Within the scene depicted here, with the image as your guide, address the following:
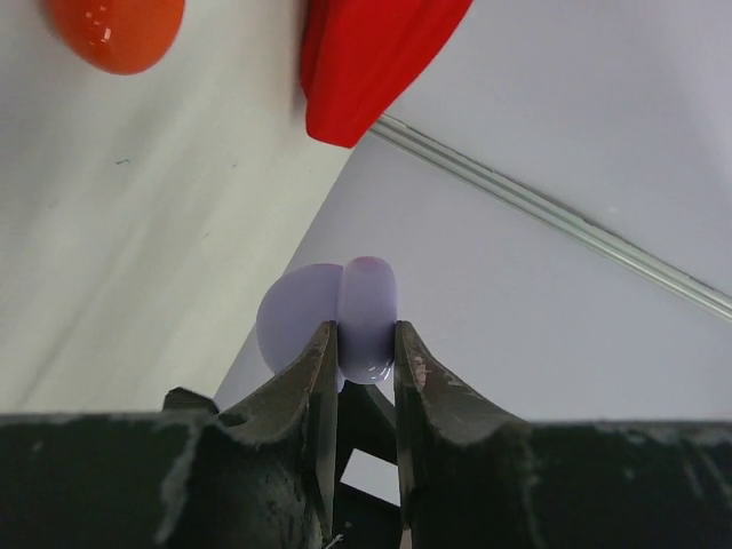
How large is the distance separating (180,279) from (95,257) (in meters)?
0.114

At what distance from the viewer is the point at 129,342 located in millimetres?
303

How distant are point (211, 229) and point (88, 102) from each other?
0.590 feet

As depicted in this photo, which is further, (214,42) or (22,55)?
(214,42)

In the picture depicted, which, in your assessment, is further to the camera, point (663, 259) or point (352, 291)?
point (663, 259)

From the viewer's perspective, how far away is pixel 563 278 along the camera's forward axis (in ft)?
2.663

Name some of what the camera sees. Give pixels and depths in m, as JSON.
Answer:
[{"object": "glossy orange-red round case", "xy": [114, 29], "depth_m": 0.137}]

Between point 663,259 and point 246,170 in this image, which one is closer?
point 246,170

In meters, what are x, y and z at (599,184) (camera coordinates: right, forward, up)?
(0.362, 0.707, 0.142)

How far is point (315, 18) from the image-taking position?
11.70 inches

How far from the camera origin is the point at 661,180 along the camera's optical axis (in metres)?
0.631

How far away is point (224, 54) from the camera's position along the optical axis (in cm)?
23.7

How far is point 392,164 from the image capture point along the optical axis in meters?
0.820

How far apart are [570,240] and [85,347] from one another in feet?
2.580

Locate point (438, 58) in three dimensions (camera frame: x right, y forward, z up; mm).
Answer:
(91, 618, 299)

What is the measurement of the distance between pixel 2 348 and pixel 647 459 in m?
0.237

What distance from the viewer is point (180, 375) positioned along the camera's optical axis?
454 mm

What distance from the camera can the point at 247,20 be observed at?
0.242 metres
